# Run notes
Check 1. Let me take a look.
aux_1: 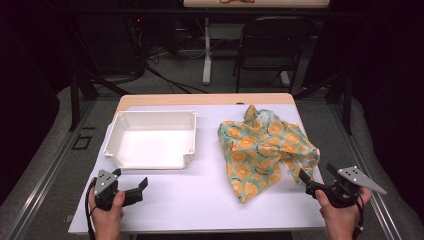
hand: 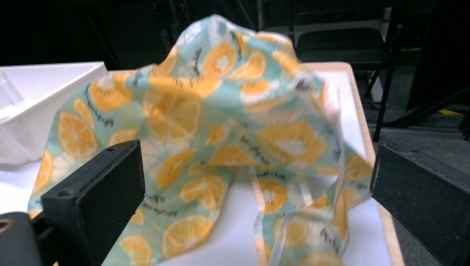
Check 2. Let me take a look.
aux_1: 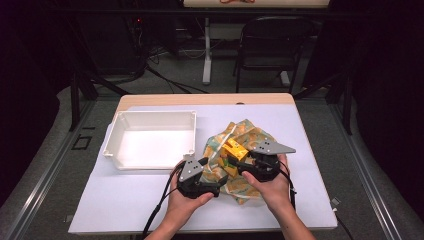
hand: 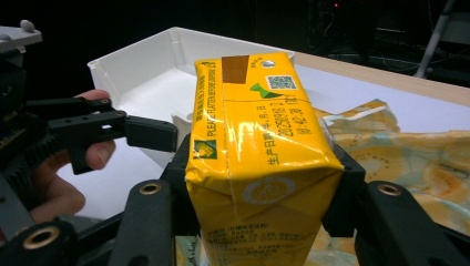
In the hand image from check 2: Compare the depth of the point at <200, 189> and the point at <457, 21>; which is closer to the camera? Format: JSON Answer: {"estimate": "point at <200, 189>"}
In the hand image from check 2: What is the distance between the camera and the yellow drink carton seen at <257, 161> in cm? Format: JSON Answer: {"estimate_cm": 6.5}
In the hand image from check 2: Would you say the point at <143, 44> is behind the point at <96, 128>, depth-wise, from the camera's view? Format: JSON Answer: {"estimate": true}
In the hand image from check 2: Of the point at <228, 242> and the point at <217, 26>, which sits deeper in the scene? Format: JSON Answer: {"estimate": "point at <217, 26>"}
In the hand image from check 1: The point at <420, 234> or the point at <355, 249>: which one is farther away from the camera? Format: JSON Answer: {"estimate": "point at <355, 249>"}
